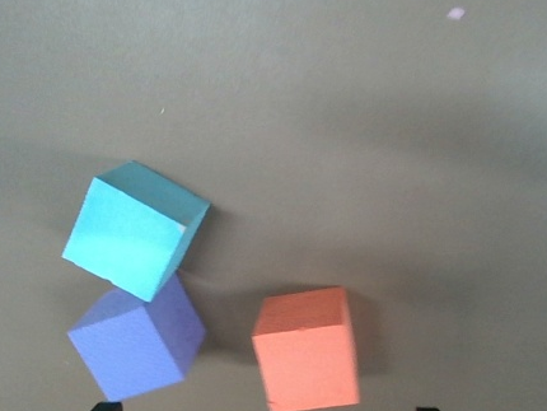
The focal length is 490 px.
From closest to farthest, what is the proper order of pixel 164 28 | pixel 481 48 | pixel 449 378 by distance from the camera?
pixel 481 48
pixel 164 28
pixel 449 378

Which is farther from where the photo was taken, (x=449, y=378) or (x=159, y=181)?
(x=449, y=378)

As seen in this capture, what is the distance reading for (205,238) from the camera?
1.189ft

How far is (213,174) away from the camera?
0.349 m

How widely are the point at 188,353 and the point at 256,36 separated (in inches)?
8.58

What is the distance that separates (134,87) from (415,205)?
0.675ft

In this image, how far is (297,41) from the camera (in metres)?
0.320

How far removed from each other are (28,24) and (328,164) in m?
0.216

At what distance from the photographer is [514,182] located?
0.325m

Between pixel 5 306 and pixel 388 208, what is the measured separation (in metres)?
0.309

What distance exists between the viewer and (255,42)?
1.060ft

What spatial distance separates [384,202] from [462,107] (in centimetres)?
7.9

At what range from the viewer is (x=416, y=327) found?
361 mm

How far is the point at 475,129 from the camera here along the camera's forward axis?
0.319 m

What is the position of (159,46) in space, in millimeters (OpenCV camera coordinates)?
(-73, -102, 331)

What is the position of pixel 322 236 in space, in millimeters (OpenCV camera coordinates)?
(35, 22, 351)

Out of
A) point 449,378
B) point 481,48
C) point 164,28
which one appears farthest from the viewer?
point 449,378

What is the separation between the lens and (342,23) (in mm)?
314

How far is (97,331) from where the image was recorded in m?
0.323

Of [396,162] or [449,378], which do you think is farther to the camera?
[449,378]

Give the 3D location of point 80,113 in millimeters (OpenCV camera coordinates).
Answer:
(-131, -62, 349)

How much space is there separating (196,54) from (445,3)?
0.519ft

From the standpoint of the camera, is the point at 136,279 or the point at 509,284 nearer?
the point at 136,279
